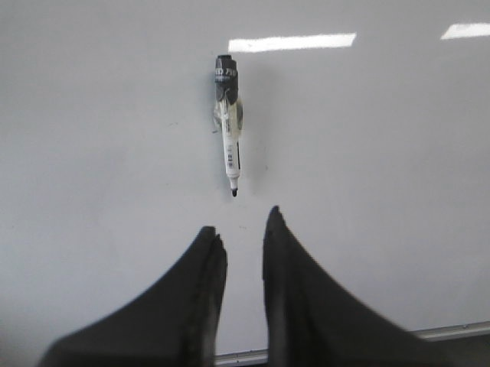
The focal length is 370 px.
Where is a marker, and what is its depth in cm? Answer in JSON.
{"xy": [228, 112], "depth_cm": 35.3}
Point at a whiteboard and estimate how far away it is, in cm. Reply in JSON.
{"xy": [364, 135], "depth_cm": 39.6}
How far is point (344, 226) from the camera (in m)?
0.42
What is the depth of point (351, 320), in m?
0.07
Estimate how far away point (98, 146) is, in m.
0.37
